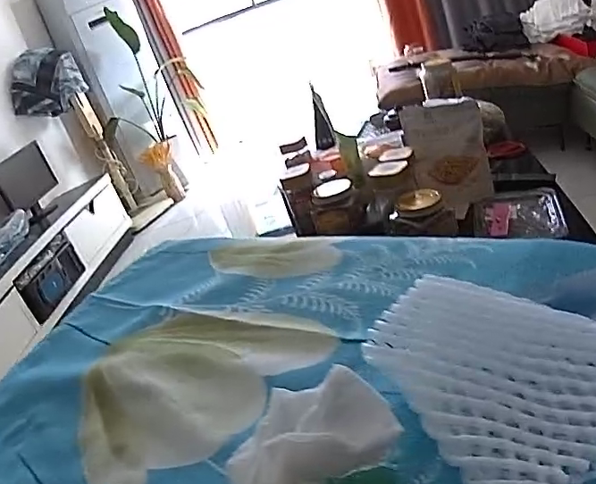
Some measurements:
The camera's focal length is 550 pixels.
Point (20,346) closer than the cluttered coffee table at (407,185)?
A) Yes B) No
B)
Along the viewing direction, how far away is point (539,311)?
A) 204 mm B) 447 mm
A)
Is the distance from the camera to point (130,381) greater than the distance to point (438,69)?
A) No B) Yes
A)
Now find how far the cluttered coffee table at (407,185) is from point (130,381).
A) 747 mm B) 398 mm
A)
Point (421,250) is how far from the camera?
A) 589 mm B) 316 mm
B)
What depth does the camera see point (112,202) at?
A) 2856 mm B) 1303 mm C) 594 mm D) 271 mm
A)
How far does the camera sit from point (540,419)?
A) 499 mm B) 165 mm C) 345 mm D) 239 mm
B)
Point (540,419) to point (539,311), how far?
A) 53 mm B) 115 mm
A)
